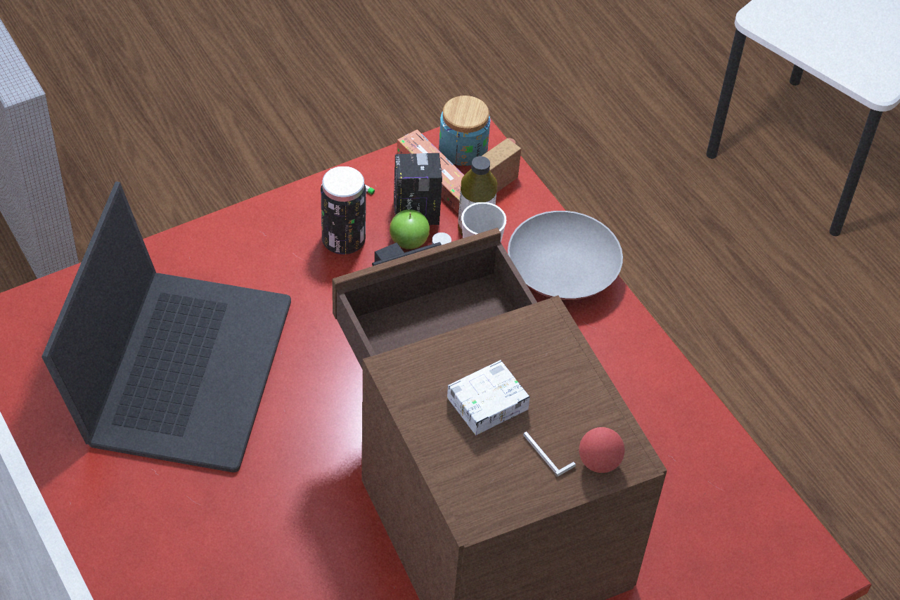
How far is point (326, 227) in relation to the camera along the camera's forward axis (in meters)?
2.713

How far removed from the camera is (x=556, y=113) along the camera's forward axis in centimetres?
432.5

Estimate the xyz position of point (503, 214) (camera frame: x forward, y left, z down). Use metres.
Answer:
(2.677, -0.087, -0.138)

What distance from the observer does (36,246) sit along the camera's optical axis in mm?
3715

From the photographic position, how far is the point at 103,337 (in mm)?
2509

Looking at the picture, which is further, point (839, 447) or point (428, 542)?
point (839, 447)

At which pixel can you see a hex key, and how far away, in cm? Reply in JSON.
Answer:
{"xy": [547, 459], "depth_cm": 214.7}

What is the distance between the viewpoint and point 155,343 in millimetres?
2606

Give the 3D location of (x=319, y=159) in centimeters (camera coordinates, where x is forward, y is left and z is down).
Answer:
(418.2, 33.0, -35.7)

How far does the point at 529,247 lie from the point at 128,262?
2.176 ft

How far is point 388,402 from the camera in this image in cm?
219.9

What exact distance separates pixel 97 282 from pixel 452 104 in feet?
2.374

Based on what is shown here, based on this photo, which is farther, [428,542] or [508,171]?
[508,171]

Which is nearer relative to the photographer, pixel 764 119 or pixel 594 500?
pixel 594 500

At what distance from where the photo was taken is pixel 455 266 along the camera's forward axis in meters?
2.419

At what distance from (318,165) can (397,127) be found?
0.802 feet

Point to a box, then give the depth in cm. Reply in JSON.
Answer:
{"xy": [488, 397], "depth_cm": 217.7}

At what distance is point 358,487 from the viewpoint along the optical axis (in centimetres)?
247.1

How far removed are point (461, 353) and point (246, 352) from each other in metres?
0.484
